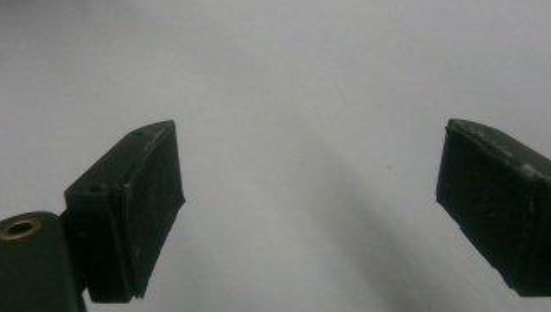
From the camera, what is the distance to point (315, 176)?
0.531 feet

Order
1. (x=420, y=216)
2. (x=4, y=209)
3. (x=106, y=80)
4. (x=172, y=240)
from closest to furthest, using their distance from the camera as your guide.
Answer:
(x=420, y=216) → (x=172, y=240) → (x=4, y=209) → (x=106, y=80)

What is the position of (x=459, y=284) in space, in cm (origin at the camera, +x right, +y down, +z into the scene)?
(6.4, 4.5, 12.6)

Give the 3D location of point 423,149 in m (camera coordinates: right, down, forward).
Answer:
(0.064, -0.003, 0.155)

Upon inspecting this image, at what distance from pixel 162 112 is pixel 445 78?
14.7 centimetres

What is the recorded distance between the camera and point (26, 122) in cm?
22.8

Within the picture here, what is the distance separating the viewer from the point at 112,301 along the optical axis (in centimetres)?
7.3

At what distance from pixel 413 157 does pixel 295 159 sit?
0.169ft

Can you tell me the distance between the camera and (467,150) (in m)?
0.086

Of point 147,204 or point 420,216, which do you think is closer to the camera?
point 147,204

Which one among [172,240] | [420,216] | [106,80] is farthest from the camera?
[106,80]

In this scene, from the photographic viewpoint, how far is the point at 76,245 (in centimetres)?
6.9

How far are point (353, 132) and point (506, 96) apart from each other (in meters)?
0.069

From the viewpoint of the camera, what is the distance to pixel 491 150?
0.079 metres

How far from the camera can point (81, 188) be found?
0.224 ft

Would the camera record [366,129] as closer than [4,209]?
Yes

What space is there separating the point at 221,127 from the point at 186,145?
20 millimetres

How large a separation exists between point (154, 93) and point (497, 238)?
0.188 metres

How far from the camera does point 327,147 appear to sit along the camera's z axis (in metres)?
0.168

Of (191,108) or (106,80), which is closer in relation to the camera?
(191,108)

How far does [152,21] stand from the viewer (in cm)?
24.9

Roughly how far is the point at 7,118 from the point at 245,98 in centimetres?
15.9

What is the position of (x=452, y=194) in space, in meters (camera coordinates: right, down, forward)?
(0.046, 0.010, 0.093)
